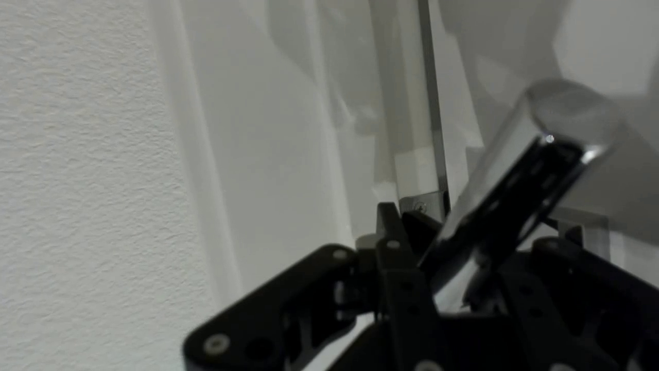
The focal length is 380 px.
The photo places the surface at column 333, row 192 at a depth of 19.6cm.
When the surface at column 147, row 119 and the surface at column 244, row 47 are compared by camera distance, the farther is the surface at column 147, row 119.
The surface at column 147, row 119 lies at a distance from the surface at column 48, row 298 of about 15.1cm.
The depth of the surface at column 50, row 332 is 28.2cm.
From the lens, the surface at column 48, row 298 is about 28.0cm away.
